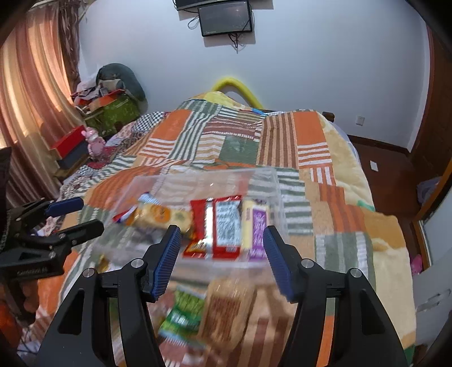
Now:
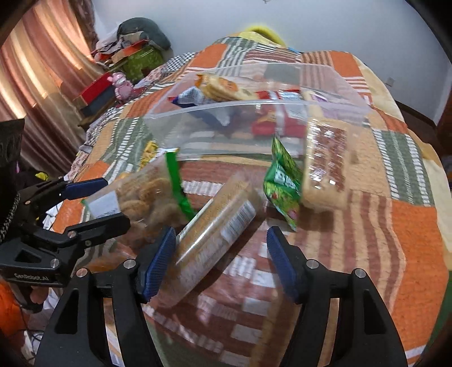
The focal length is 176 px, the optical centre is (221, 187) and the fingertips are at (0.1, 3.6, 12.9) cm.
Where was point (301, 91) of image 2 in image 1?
[242, 200]
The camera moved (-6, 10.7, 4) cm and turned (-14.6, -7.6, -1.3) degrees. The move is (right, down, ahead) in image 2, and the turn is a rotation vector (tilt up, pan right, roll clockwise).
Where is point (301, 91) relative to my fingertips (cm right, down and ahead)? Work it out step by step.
In image 1: (242, 200)
Lens distortion: too large to triangulate
Depth ≈ 23.6 cm
Right of the camera ≈ 13.3 cm
Down from the camera ≈ -15.9 cm
Offset = (right, down, depth) − fingertips = (13.3, -15.9, 23.6) − (0.1, 3.6, 12.9) = (13.2, -19.5, 10.7) cm
Is that point where the fingertips would close? no
